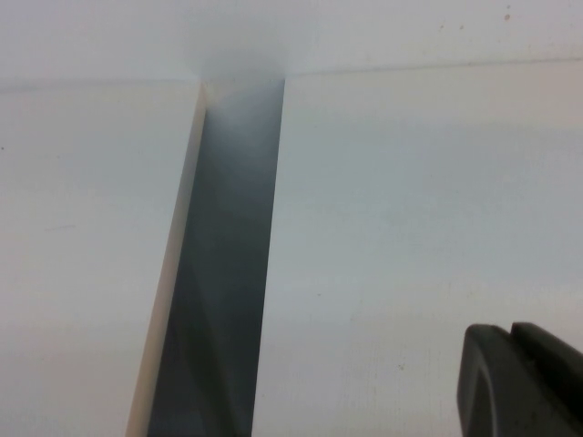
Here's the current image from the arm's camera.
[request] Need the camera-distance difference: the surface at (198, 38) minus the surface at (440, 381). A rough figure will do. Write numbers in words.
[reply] Eighteen centimetres.
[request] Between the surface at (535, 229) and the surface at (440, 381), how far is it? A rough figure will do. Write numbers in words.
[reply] Fifteen centimetres.
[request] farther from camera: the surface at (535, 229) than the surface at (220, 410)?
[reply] No.
